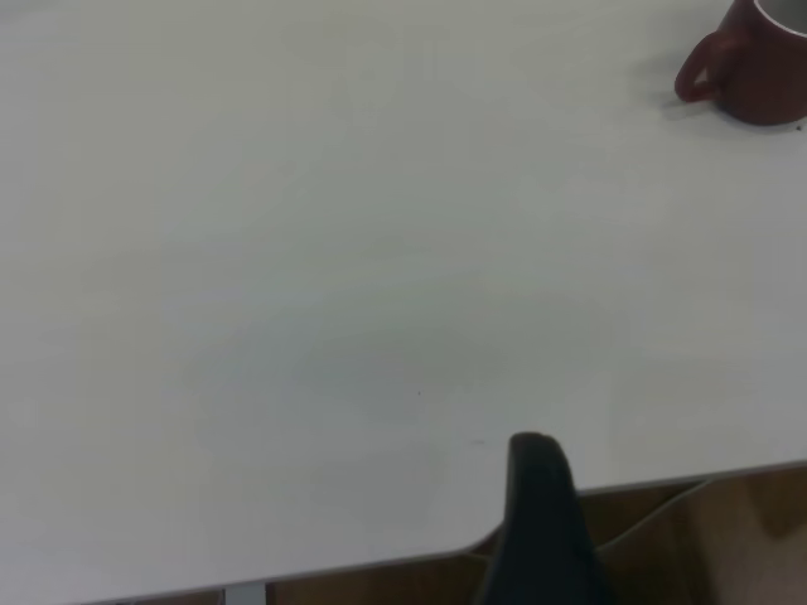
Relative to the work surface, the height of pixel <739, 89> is 1.1 inches.
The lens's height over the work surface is 18.4 inches.
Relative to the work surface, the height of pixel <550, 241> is 0.0 inches.
